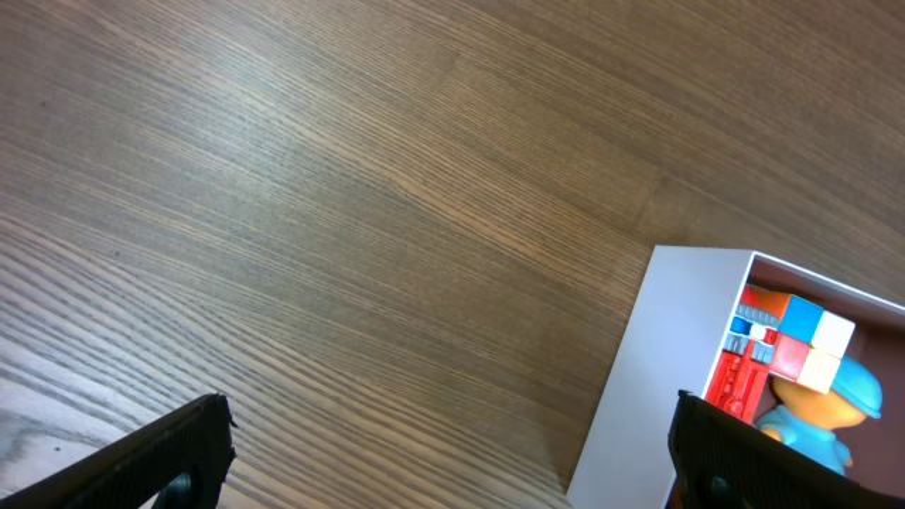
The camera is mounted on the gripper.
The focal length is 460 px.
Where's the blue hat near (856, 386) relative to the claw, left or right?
right
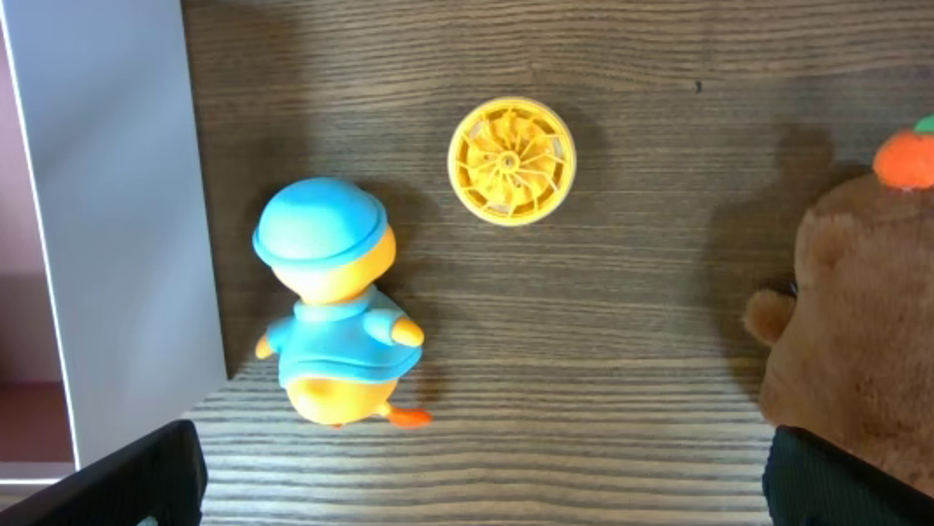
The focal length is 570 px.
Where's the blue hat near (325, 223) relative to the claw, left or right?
left
